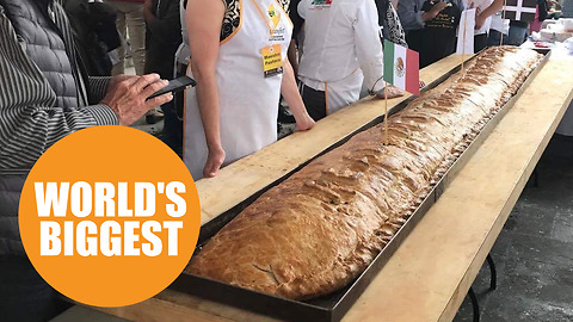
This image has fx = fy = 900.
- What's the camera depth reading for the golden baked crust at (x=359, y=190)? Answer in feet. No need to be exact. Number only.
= 15
